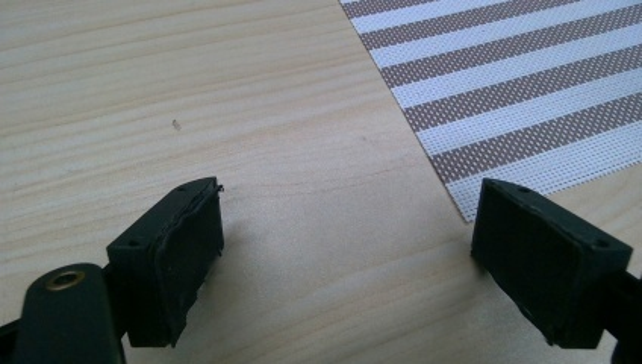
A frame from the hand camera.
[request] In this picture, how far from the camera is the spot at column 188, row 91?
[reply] 0.131 meters.
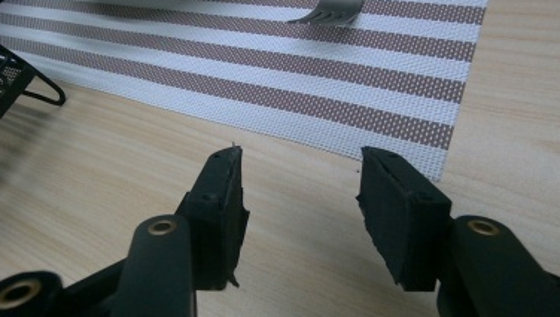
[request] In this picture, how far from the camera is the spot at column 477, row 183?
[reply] 0.121 meters.
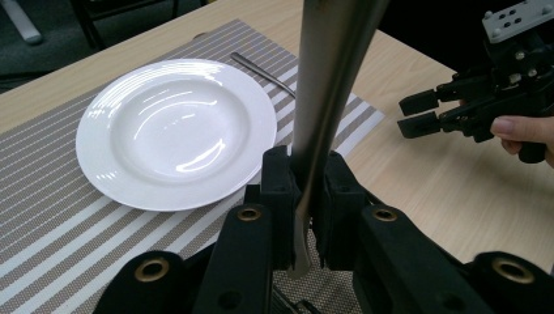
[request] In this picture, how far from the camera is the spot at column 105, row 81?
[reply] 0.384 meters.
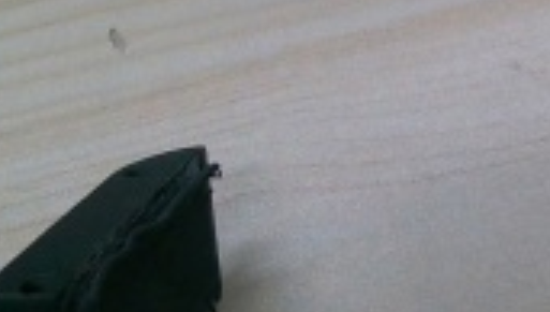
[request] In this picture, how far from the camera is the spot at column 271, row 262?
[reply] 0.106 meters.
